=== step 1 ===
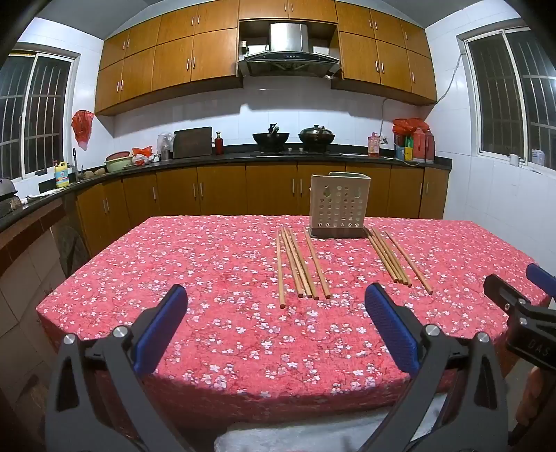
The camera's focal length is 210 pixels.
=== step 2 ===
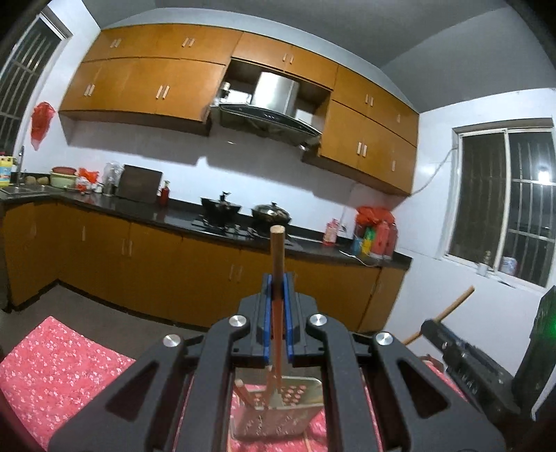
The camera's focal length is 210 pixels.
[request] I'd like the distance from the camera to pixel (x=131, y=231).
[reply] 1.138 m
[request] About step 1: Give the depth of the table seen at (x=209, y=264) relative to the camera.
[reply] 0.371 m
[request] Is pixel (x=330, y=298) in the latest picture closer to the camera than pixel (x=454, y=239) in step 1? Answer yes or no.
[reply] No
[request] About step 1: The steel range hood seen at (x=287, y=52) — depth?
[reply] 1.288 m
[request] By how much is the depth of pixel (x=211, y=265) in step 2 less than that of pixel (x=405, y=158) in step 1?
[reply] 0.526 m
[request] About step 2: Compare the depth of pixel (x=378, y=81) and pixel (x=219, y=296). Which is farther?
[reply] Pixel (x=378, y=81)
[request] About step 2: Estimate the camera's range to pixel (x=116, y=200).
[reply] 1.353 m
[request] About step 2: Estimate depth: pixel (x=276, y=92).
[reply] 1.474 m
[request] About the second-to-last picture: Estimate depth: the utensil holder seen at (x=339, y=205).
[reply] 0.455 m
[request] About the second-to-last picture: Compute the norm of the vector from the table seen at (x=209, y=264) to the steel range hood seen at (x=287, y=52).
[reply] 1.738 m
